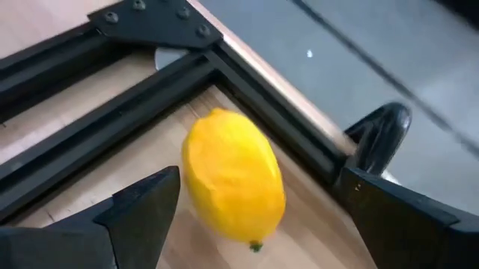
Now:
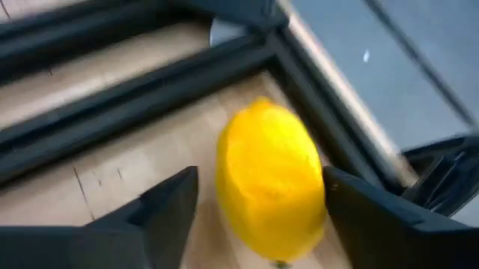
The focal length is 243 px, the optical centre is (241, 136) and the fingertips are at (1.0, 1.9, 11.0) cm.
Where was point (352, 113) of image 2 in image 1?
[294, 106]
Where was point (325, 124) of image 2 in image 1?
[272, 120]
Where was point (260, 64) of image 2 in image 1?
[206, 79]
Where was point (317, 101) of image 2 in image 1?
[263, 101]
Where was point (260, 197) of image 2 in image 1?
[224, 186]
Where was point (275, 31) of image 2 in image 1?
[213, 48]
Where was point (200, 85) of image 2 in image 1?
[157, 106]
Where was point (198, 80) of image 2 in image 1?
[153, 102]
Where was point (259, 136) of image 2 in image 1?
[214, 137]
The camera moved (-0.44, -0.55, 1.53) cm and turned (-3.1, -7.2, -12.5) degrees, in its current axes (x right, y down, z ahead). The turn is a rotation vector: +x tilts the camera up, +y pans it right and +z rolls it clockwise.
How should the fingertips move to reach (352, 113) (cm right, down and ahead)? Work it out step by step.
In image 1: (294, 106)
Lens distortion: small
Without the rotation = (294, 106) rotated by (3.1, 7.2, 12.5) degrees = (334, 107)
Disparity in x = 334 - 352 = -18 px
Pixels from centre = 334 - 241 = 93 px
Depth = (focal length * move right - pixels from centre * move ahead) / disparity = (243 * (-0.44) - 93 * 1.53) / (-18) = (-106.92 - 142.29) / (-18) = -249.21 / (-18) = 13.8 cm
Right of the camera = (x - centre x) * depth / focal length = (352 - 241) * 13.8 / 243 = 6.3 cm
Down from the camera = (y - centre y) * depth / focal length = (113 - 136) * 13.8 / 243 = -1.3 cm
Offset = (right, down, depth) - fingertips = (6.3, -1.3, 13.8) - (1.0, 1.9, 11.0) = (5.3, -3.2, 2.8) cm
Between the fingers? no
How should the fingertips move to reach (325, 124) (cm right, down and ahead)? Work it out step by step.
In image 1: (272, 120)
Lens distortion: small
Without the rotation = (272, 120) rotated by (3.1, 7.2, 12.5) degrees = (308, 117)
Disparity in x = 308 - 325 = -17 px
Pixels from centre = 308 - 241 = 67 px
Depth = (focal length * move right - pixels from centre * move ahead) / disparity = (243 * (-0.44) - 67 * 1.53) / (-17) = (-106.92 - 102.51) / (-17) = -209.43 / (-17) = 12.3 cm
Right of the camera = (x - centre x) * depth / focal length = (325 - 241) * 12.3 / 243 = 4.3 cm
Down from the camera = (y - centre y) * depth / focal length = (124 - 136) * 12.3 / 243 = -0.6 cm
Offset = (right, down, depth) - fingertips = (4.3, -0.6, 12.3) - (1.0, 1.9, 11.0) = (3.3, -2.5, 1.3) cm
Between the fingers? no
